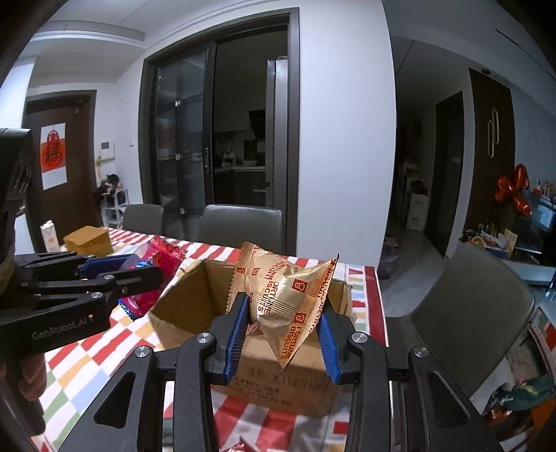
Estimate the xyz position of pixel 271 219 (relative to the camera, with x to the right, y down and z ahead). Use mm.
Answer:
(-36, -73, 781)

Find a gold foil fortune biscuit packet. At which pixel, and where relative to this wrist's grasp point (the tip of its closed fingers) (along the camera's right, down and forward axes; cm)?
(285, 296), offset (0.1, -0.9, -2.6)

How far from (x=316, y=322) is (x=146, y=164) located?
219.9 centimetres

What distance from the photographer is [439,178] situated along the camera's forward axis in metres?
2.37

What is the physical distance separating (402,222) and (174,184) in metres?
3.32

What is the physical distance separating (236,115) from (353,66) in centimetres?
278.6

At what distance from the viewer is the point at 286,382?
6.90 inches

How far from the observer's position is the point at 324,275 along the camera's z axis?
0.11m

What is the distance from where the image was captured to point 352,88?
97.8 cm

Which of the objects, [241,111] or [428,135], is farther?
[241,111]

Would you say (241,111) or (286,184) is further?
(241,111)

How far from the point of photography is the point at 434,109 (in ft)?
7.04

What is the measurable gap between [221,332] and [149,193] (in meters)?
2.20

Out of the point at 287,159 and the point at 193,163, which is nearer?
the point at 287,159

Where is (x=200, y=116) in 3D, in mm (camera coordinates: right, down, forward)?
(-643, -973, 1417)

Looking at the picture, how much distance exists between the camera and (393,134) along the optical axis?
1017 millimetres

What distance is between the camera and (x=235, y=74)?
2.85 metres

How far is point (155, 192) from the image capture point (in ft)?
5.99
